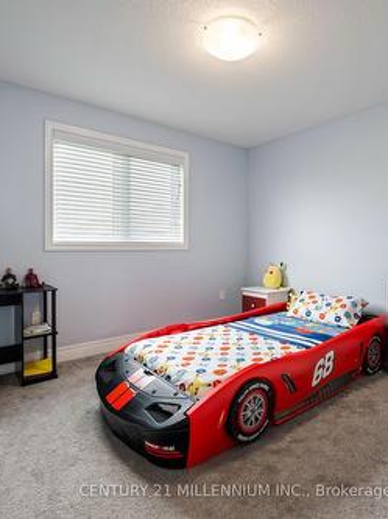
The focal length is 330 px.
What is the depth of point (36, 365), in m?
2.859
